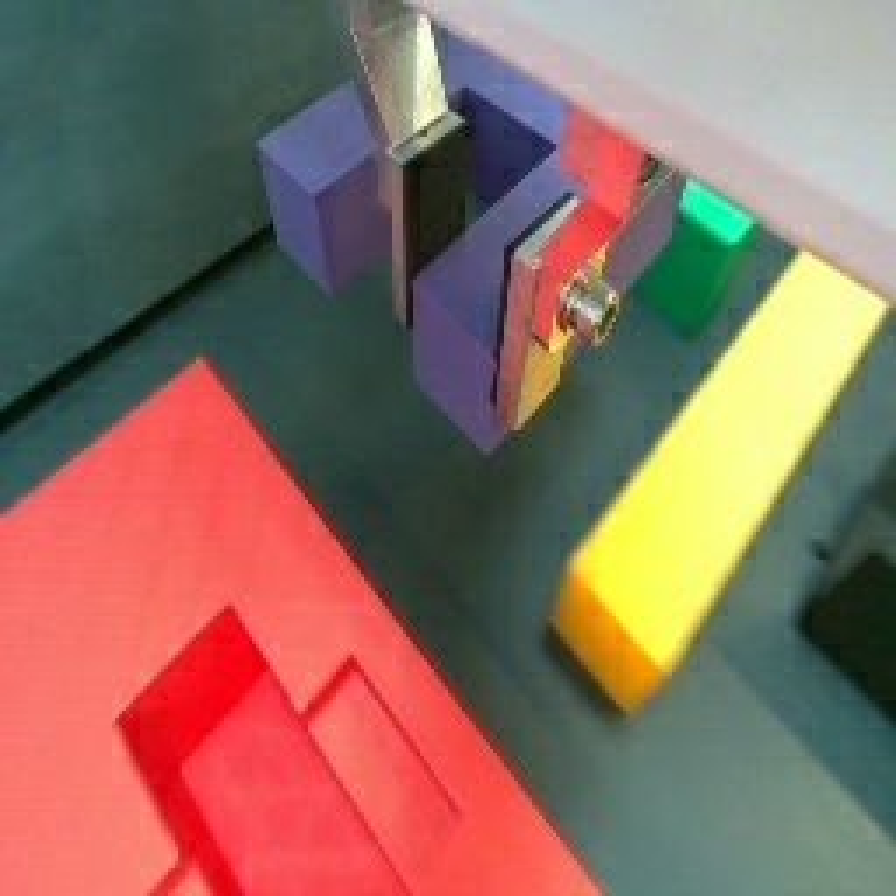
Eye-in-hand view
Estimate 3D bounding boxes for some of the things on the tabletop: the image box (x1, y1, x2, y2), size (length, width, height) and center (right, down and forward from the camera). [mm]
yellow rectangular block: [553, 256, 886, 710], [170, 38, 37], [110, 4, 219] mm

